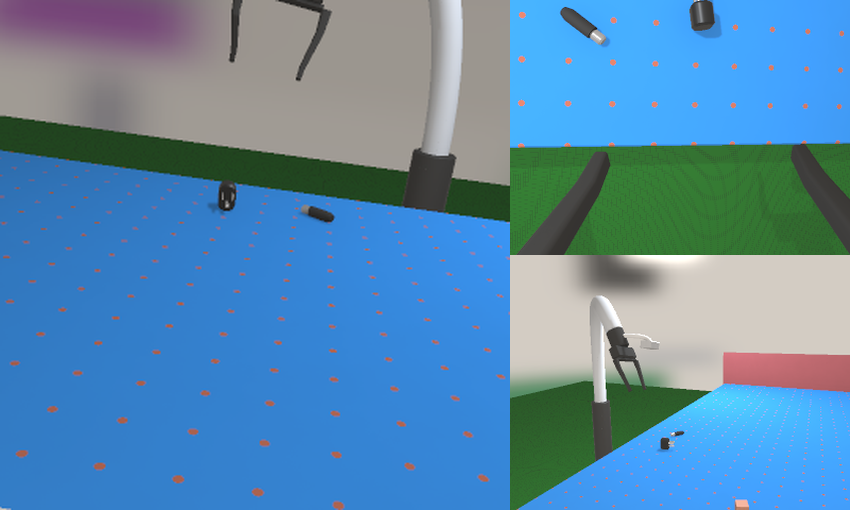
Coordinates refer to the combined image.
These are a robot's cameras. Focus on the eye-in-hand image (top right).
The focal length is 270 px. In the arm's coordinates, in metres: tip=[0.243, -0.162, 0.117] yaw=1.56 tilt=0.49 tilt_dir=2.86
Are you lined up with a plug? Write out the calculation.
Plug: pixel (701, 12)
Where the gripper would land: (677, 114)
Offset right in the picture ≈ 0.026 m
Offset up in the picture ≈ 0.105 m
Picture right, in the arm's axes = (cos(yaw), sin(yaw)) = (cos(1.56), sin(1.56)) = (0.011, 1.000)
Picture up, in the arm's axes = (-sin(yaw), cos(yaw)) = (-1.000, 0.011)
Move = offset right × picture right + offset up × picture up = 0.026 × (0.011, 1.000) + 0.105 × (-1.000, 0.011) = (-0.105, 0.027) m
Target = tip + move = (0.243, -0.162) + (-0.105, 0.027) = (0.138, -0.135) m
Length of the move = √((-0.105)² + 0.027²) = 0.108 m
Lined up (within 0.02 m)? 0.108 ≥ 0.02, so no
